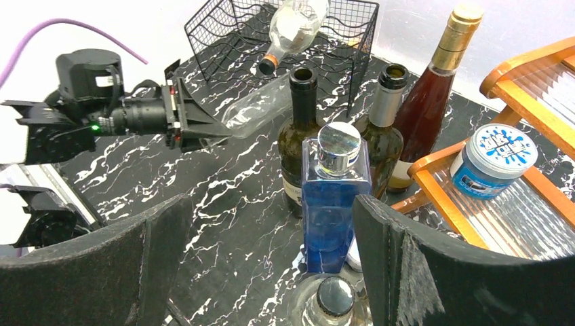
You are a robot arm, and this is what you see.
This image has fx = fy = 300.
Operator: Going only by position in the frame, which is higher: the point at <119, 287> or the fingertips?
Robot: the fingertips
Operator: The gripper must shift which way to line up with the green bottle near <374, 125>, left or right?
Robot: right
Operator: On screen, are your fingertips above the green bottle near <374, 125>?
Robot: no
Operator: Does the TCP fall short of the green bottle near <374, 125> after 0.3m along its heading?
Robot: no
